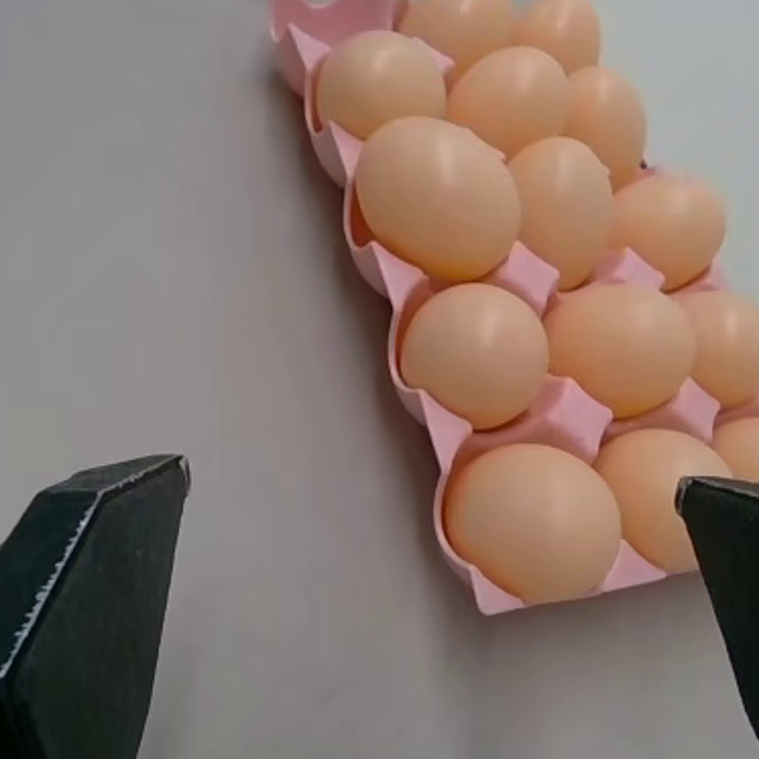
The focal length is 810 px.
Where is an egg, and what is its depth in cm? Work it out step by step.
Position in the image: (532, 513)
Endpoints: (466, 466), (605, 573)
Apparent size = √((605 − 466)² + (573 − 466)²) = 175 px
Actual size ≈ 4.2 cm
Distance from the camera = focal length × actual size / apparent size = 810 × 4.2 / 175 = 19.4 cm
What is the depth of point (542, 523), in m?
0.189
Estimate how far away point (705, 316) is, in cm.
24.7
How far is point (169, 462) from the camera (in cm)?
10.1
